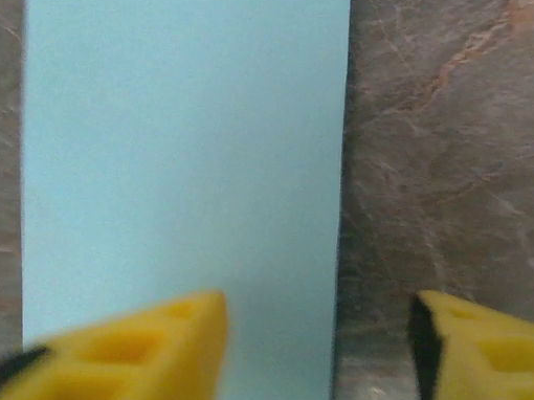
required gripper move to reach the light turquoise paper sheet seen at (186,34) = Left: 1 inch; up: 2 inches; forward: 2 inches.
